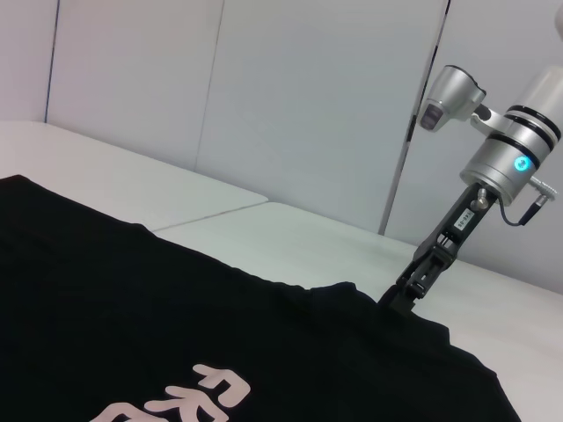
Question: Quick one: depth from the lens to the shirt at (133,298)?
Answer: 448 millimeters

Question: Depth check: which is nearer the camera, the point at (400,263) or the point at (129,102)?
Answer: The point at (400,263)

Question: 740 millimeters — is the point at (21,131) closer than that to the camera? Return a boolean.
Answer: False

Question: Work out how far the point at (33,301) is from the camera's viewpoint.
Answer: 411 millimeters

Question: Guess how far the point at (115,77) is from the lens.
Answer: 1023 millimeters

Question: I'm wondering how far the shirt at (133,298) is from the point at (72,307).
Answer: 50 millimeters

